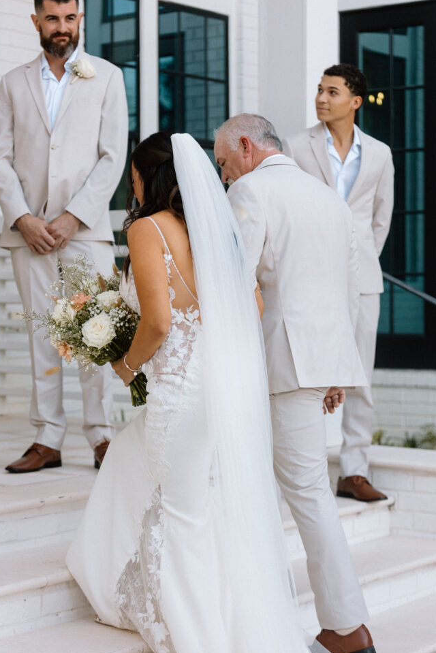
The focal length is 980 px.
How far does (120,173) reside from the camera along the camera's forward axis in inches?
165

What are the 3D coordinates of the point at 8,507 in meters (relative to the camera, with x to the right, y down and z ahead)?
(-0.71, 0.61, 3.31)

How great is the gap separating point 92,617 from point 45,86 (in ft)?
7.14

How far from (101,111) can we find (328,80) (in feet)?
3.16

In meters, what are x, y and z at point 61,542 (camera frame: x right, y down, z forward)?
(-0.56, 0.77, 3.52)

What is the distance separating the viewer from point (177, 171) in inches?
106

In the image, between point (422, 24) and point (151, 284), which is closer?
point (151, 284)

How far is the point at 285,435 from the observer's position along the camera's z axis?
9.61ft

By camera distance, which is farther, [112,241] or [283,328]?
[112,241]

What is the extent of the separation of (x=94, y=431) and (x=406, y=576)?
1414mm

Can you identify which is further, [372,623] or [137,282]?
[372,623]

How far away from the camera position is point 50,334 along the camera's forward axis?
298cm

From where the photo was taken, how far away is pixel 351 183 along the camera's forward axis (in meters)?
4.26

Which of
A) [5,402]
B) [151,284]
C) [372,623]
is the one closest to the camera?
[151,284]

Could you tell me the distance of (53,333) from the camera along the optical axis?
9.67 feet

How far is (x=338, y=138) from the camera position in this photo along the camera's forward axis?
4.24 metres

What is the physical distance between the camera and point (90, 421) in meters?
4.09

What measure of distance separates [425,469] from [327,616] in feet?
5.25

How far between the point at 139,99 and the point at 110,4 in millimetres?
665

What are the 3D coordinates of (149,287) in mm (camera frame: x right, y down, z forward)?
(-184, -106, 2637)

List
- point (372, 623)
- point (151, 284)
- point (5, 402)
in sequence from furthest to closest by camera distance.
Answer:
1. point (5, 402)
2. point (372, 623)
3. point (151, 284)

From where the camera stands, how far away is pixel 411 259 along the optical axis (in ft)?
23.7

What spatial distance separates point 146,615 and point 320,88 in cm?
239
